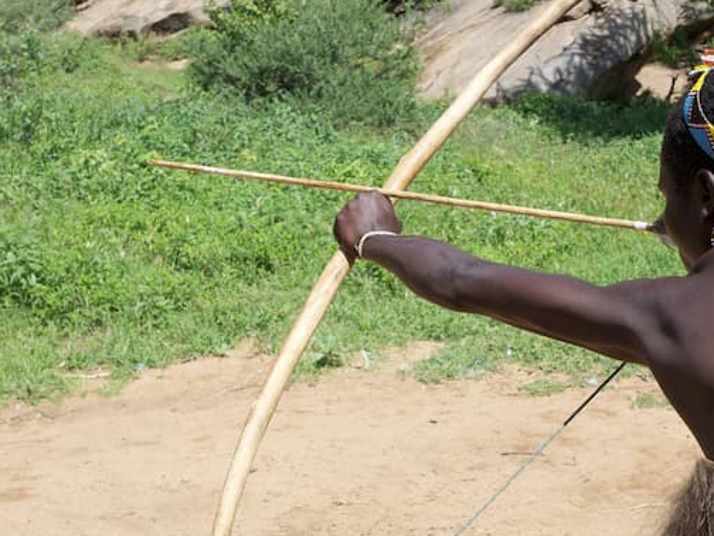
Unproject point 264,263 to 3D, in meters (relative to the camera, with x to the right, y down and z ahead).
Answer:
(-0.61, -0.03, 7.47)

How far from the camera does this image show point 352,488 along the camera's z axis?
482cm

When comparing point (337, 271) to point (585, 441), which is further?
point (585, 441)

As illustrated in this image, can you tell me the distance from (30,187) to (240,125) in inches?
94.1

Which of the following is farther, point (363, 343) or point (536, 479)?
point (363, 343)

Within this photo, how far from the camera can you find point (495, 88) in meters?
14.5

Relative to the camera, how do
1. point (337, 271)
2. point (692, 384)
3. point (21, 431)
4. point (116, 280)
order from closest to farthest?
point (692, 384)
point (337, 271)
point (21, 431)
point (116, 280)

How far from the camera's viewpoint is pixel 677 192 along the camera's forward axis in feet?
6.81

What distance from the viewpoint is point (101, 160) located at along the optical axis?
9.00 m

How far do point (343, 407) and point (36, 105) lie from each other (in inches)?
234

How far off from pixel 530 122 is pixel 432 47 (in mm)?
3699

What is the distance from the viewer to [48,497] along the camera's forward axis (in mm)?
4864

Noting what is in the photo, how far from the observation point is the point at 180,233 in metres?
7.66

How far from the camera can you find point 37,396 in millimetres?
6034

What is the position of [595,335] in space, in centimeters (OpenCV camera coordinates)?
(41, 12, 194)

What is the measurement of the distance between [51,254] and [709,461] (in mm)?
5757

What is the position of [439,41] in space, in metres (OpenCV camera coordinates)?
(1.19, -3.25, 16.21)

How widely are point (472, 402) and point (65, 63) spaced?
1060cm

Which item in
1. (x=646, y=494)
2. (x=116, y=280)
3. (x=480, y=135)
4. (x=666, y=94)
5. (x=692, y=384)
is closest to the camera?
(x=692, y=384)

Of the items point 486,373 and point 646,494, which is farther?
point 486,373

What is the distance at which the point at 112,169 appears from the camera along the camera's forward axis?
8.85 metres

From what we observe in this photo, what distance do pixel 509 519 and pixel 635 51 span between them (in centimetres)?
1132

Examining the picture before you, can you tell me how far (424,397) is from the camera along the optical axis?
583cm
